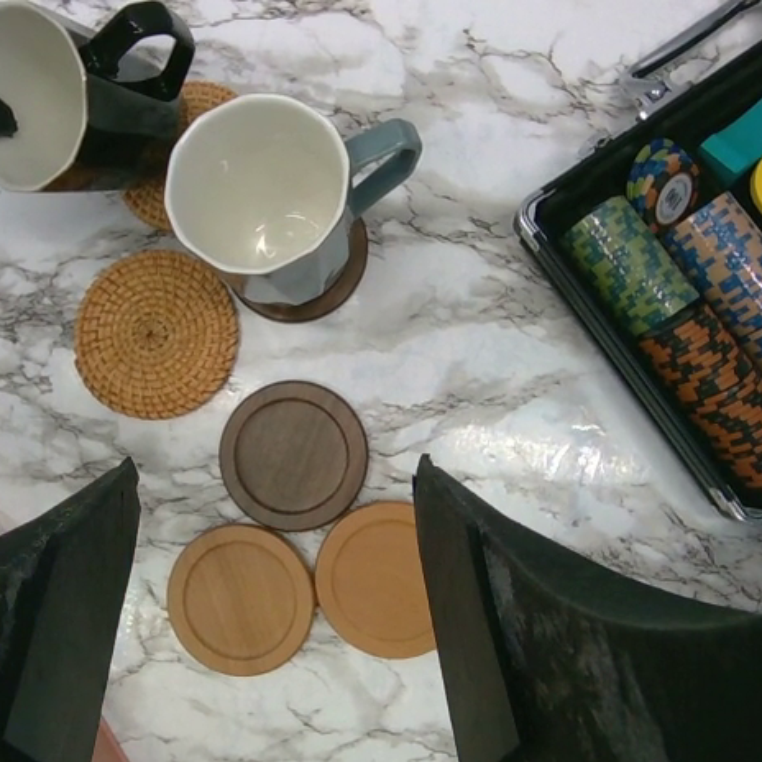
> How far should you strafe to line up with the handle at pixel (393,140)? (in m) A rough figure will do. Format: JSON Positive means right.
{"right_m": 0.05}
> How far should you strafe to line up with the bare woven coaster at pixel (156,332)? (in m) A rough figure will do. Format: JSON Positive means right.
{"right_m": -0.08}
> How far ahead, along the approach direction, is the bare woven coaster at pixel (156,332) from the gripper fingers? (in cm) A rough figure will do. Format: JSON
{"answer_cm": 21}
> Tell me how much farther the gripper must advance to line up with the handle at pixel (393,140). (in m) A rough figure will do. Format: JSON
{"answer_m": 0.19}
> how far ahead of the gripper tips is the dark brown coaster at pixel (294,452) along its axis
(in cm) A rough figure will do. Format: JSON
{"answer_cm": 14}
